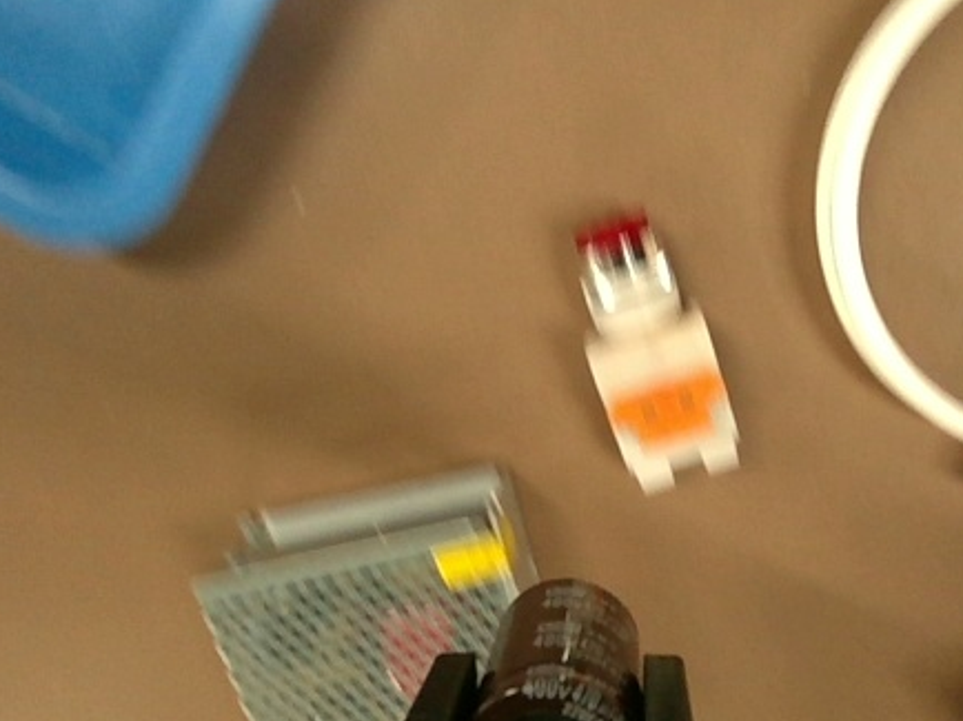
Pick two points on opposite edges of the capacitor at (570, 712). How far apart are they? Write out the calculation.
Actual span ≈ 2.7 cm
Edge pixels: (475, 712), (642, 712)
Span in the image = 642 - 475 = 167 px
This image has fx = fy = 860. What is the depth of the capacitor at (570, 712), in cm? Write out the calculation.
Depth = focal length × actual span / span in the image = 860 × 2.7 / 167 = 13.9 cm
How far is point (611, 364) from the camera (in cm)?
25.5
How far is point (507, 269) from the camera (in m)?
0.276
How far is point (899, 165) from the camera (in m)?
0.266
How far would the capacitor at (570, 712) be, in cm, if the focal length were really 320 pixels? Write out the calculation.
Depth = focal length × actual span / span in the image = 320 × 2.7 / 167 = 5.2 cm
